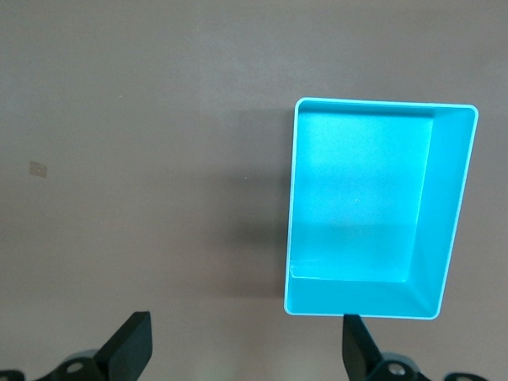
Is the turquoise bin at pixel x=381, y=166 positioned to the left or right of the gripper in this frame?
=> right
how far till the fingertips are even with the turquoise bin
Use millimeters. Digits only.
=> 387
